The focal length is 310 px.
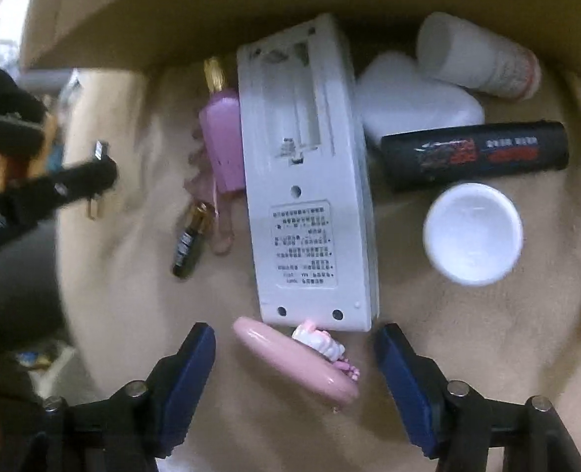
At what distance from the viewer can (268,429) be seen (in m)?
0.129

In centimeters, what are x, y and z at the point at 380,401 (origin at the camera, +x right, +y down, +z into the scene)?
(3.7, 6.8, 10.8)

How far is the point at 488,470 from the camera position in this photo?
8.3 cm

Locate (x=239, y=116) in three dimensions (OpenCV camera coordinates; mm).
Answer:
(-21, -49, 116)

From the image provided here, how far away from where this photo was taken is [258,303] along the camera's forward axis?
13.3 centimetres

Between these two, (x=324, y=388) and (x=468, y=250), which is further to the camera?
(x=324, y=388)

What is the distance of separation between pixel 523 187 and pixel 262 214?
0.335 ft

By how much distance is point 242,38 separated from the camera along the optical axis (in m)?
0.120

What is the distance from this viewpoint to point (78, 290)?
20.5 centimetres

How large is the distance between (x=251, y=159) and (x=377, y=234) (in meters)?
0.056

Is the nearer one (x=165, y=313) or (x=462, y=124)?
(x=462, y=124)

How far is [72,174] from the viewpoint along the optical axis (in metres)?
0.108

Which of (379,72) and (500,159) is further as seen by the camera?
(379,72)

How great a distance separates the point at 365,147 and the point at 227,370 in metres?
0.121

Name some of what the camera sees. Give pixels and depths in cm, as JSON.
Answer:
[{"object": "loose battery", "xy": [189, 240], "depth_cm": 14.2}, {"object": "black tube", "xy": [477, 153], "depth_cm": 8.4}, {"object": "white remote", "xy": [309, 185], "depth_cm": 10.3}]

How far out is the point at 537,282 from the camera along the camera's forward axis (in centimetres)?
8.6

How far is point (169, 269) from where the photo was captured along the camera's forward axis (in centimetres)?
15.6

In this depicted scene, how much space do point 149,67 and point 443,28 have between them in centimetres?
16.6
